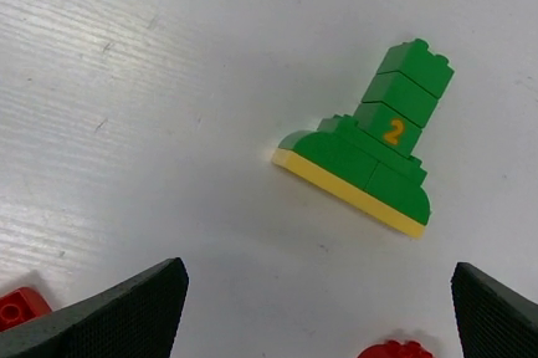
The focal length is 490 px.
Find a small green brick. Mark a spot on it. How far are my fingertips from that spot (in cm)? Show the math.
Where the fingertips would meet: pixel (316, 268), depth: about 14.9 cm
Small green brick: pixel (410, 59), depth: about 26.8 cm
Forward = object depth - fingertip depth = 26.8 - 14.9 = 11.9 cm
Right of the fingertips: about 4.7 cm
Down from the fingertips: about -10.1 cm
Distance = sqrt(forward^2 + right^2 + down^2) = sqrt(11.9^2 + 4.7^2 + (-10.1)^2) = 16.3 cm
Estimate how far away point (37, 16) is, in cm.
23.0
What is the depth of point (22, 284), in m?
0.248
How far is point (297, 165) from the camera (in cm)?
25.7
